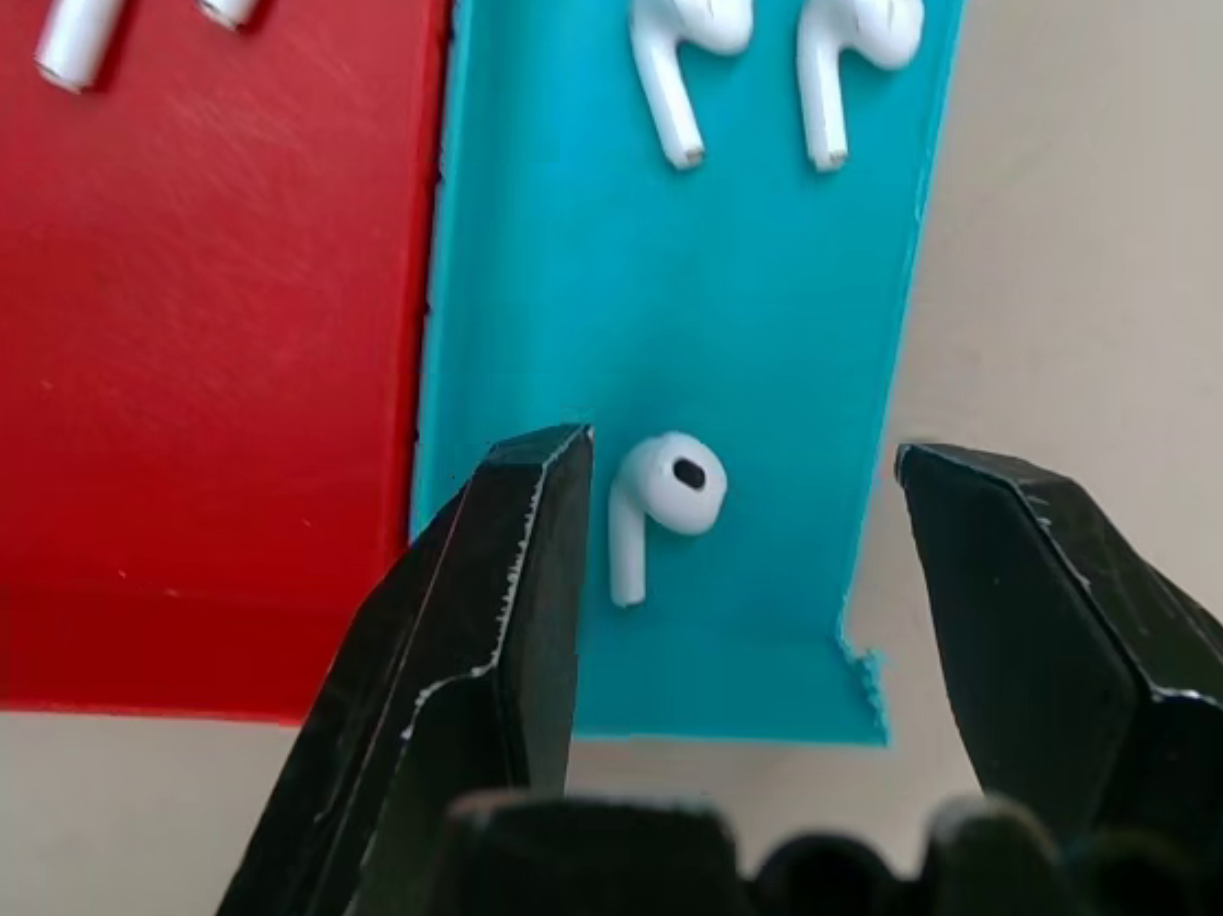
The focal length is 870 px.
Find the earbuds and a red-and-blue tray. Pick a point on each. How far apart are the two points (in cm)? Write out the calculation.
Earbuds: at (655, 504), depth ≈ 14.1 cm
Red-and-blue tray: at (677, 343), depth ≈ 14.2 cm
Offset in the image plane ≈ 2.6 cm
Depth offset = 14.2 - 14.1 = 0.1 cm
Straight-line distance = sqrt(offset in the image plane^2 + depth offset^2) = sqrt(2.6^2 + 0.1^2) = 2.6 cm
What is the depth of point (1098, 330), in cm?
15.3
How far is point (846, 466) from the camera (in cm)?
15.1
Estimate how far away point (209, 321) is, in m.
0.131
